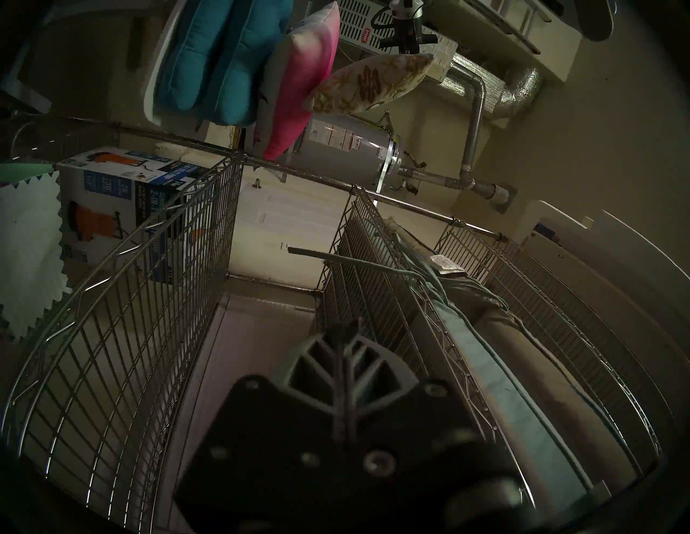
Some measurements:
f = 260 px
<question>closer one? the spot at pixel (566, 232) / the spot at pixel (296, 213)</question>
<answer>The spot at pixel (566, 232), by the look of it.</answer>
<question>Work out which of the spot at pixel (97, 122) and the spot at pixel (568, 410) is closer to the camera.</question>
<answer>Closer: the spot at pixel (568, 410)</answer>
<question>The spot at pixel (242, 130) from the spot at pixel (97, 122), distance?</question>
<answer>Around 1.691 meters.</answer>
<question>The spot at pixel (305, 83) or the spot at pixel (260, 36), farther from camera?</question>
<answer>The spot at pixel (305, 83) is further.</answer>
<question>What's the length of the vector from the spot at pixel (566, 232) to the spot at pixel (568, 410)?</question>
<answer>I'd say 0.755 meters.</answer>
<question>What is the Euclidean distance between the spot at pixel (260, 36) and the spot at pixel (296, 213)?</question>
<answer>Best guess: 1.331 meters.</answer>
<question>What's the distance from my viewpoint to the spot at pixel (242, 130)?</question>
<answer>Roughly 2.080 meters from the viewpoint.</answer>
